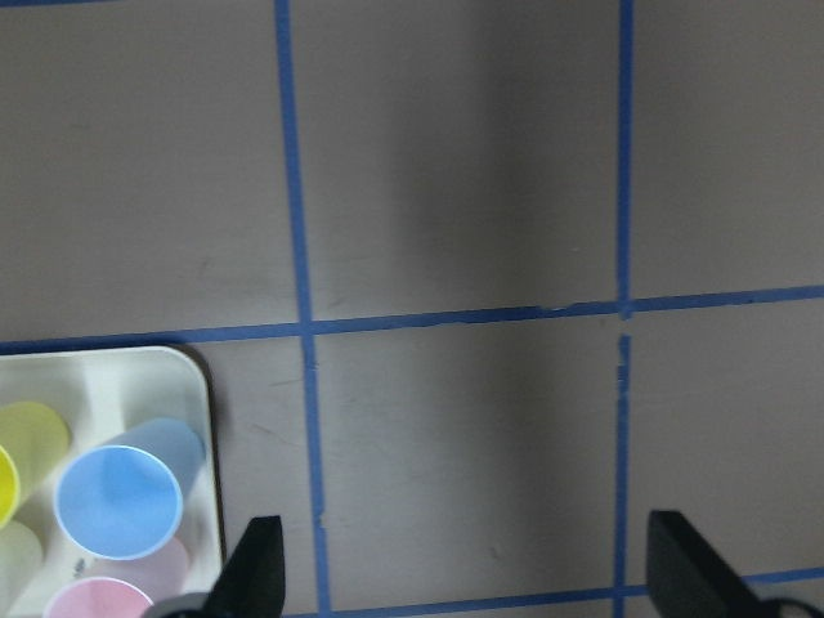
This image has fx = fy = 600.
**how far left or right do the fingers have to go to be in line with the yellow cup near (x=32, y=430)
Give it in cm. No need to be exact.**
I'd say 28 cm to the left.

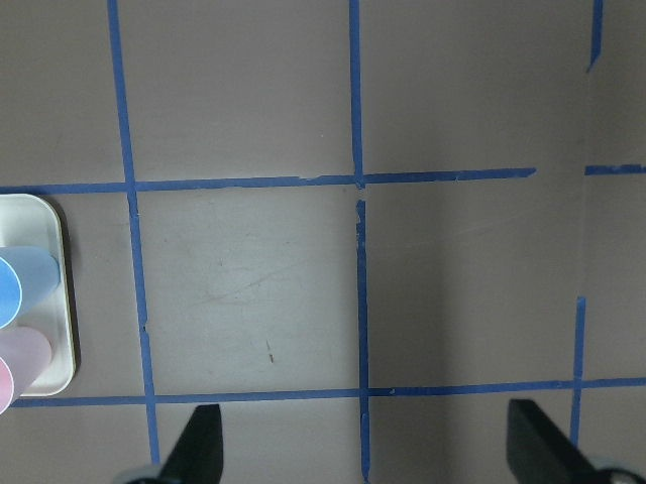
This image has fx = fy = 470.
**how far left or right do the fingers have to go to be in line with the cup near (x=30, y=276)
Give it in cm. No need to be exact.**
I'd say 30 cm to the left.

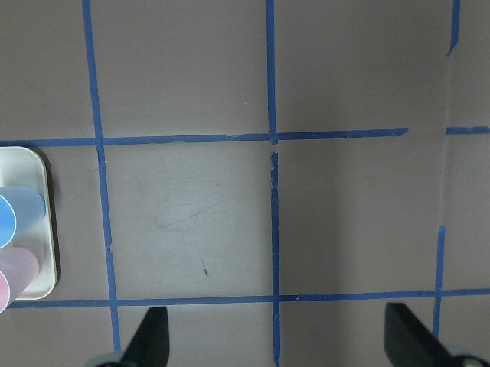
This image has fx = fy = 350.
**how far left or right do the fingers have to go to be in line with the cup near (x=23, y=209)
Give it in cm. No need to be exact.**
I'd say 30 cm to the left.

